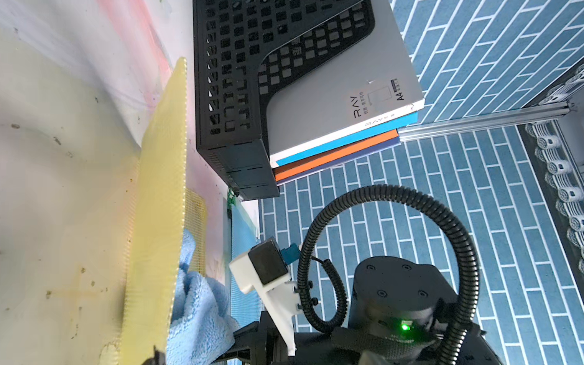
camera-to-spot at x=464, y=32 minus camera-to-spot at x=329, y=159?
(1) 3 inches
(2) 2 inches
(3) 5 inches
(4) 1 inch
(3)
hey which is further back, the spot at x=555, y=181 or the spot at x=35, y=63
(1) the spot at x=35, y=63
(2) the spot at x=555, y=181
(2)
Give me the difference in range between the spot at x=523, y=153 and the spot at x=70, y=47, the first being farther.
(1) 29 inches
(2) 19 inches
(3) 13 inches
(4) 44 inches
(1)
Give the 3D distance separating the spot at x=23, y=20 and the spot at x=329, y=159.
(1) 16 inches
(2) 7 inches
(1)
